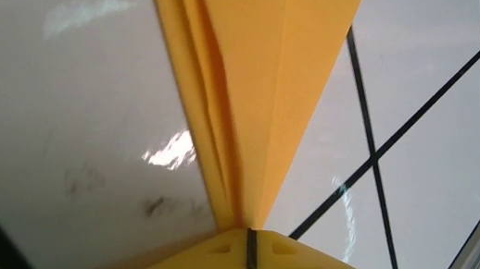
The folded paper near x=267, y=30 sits 2 in from the gripper's fingertips.
